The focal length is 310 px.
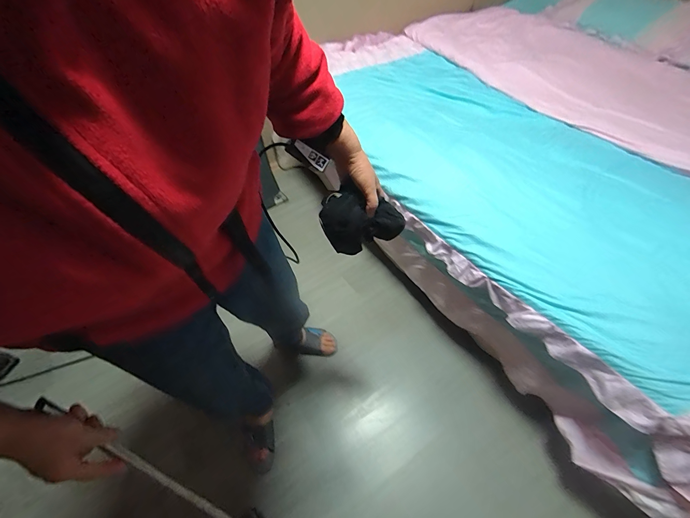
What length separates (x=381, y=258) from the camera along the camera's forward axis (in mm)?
1442

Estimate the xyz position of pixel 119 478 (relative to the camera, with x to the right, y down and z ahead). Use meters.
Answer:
(-0.749, 0.730, 1.037)

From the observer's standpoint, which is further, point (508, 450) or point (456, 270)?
point (508, 450)

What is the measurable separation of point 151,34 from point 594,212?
1035 millimetres

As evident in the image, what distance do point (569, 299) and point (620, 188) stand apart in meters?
0.442

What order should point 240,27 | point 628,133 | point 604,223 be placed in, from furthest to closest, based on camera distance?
1. point 628,133
2. point 604,223
3. point 240,27

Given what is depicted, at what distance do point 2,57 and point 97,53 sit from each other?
36mm

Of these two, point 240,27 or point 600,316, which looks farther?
point 600,316

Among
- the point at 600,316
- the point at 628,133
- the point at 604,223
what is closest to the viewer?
the point at 600,316

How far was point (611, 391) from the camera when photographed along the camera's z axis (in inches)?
26.59

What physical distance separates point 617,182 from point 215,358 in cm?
118.3

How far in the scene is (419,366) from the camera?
1217 mm

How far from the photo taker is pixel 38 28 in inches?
5.47

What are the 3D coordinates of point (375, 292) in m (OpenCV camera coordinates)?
(0.136, 0.148, 1.380)

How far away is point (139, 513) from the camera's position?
3.256 feet

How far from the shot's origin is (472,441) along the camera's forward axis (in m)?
1.062

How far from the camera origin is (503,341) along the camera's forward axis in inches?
36.79

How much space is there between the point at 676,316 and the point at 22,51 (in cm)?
102.8

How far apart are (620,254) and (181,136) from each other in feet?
3.178

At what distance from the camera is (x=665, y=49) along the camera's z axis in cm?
143.9

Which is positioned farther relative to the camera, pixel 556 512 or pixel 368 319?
pixel 368 319

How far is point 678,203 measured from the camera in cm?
84.8

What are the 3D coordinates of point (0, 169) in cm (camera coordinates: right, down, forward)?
(-15.9, -4.1, 14.4)
